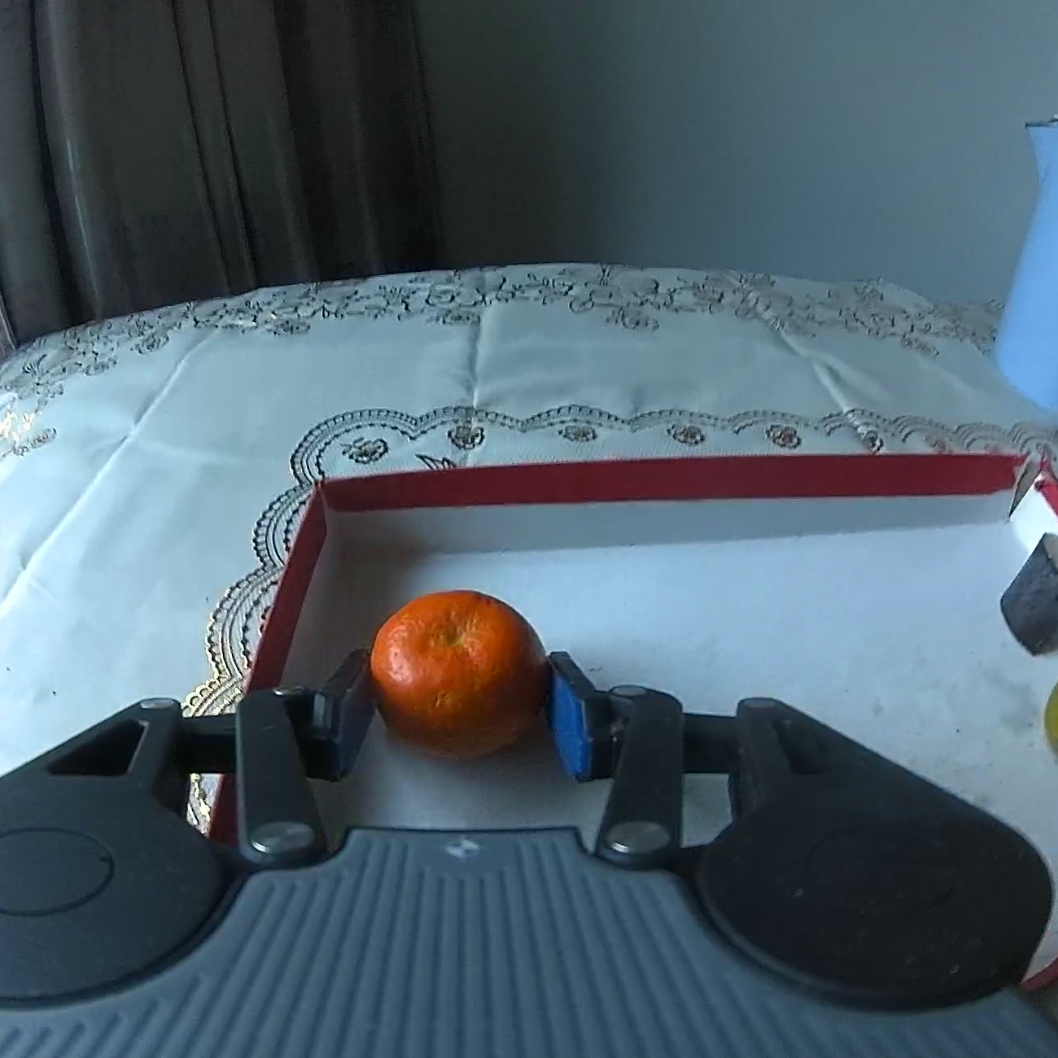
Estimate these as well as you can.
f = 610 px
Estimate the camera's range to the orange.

0.134 metres

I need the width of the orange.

0.041 metres

